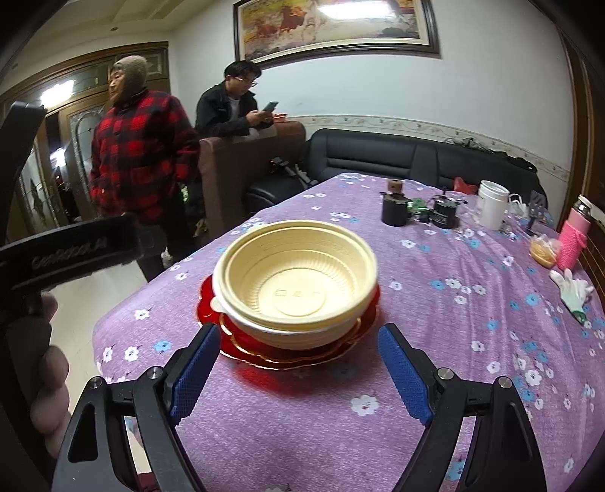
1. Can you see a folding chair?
nope
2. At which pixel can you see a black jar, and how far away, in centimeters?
<444, 212>, 42.7 cm
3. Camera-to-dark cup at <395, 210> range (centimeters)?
44.0
